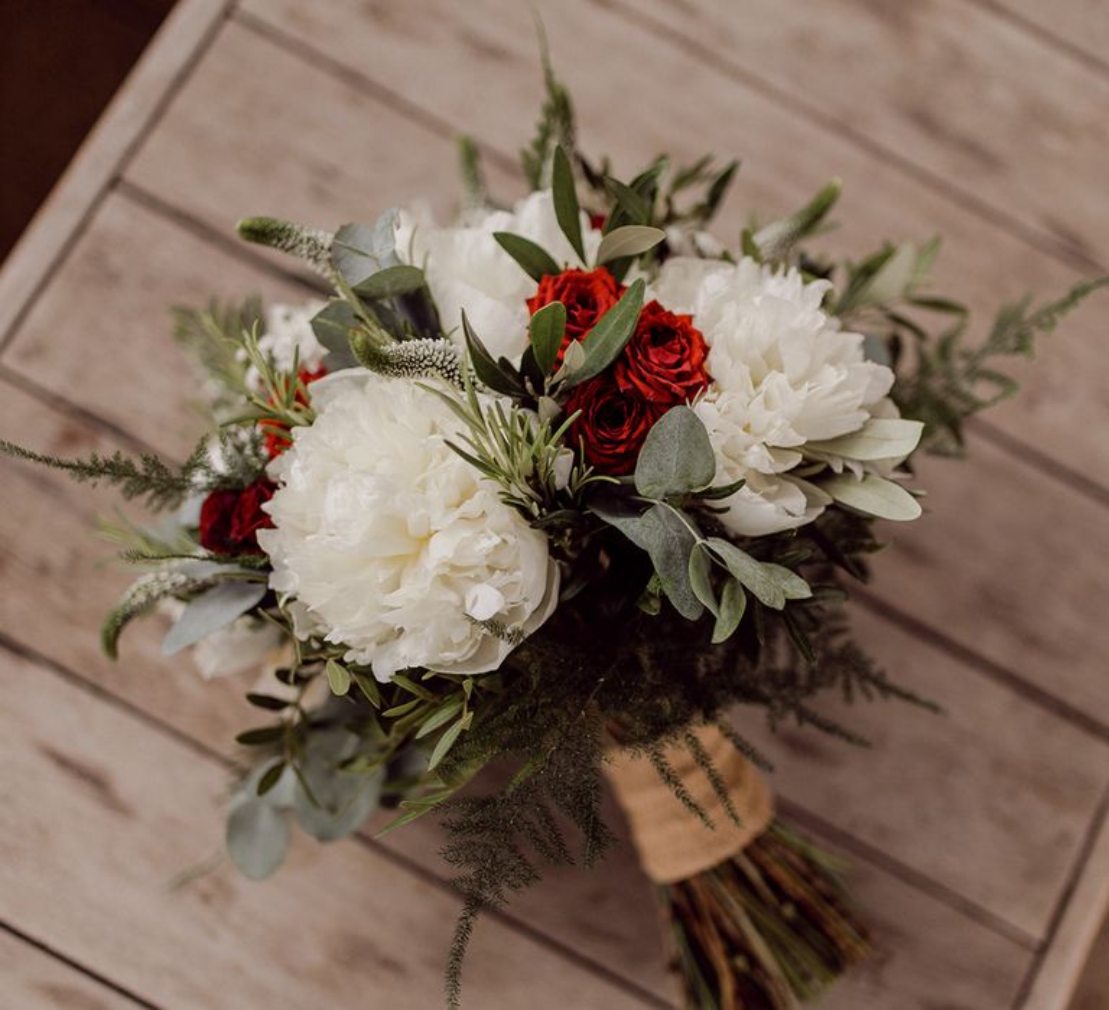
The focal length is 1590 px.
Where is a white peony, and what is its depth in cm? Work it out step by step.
Location: (400, 534)
Edge pixels: (314, 387), (498, 664)
Apparent size = sqrt((498 - 314)**2 + (664 - 387)**2) = 333 px
True size ~ 12.0 cm
Distance = focal length * true size / apparent size = 1590 * 12.0 / 333 = 57.3 cm
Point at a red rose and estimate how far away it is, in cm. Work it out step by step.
Location: (663, 358)
Edge pixels: (660, 305), (664, 404)
Apparent size = sqrt((664 - 660)**2 + (404 - 305)**2) = 99 px
True size ~ 3.7 cm
Distance = focal length * true size / apparent size = 1590 * 3.7 / 99 = 59.4 cm
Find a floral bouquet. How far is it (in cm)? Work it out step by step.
Location: (556, 536)
Edge pixels: (106, 648), (1093, 284)
Apparent size = sqrt((1093 - 106)**2 + (648 - 284)**2) = 1052 px
True size ~ 41.6 cm
Distance = focal length * true size / apparent size = 1590 * 41.6 / 1052 = 62.9 cm
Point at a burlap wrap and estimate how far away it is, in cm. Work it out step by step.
Location: (675, 821)
Edge pixels: (627, 815), (771, 797)
Apparent size = sqrt((771 - 627)**2 + (815 - 797)**2) = 145 px
True size ~ 7.2 cm
Distance = focal length * true size / apparent size = 1590 * 7.2 / 145 = 79.0 cm
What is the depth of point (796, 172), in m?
0.920
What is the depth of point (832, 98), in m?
0.931
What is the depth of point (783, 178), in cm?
91.8
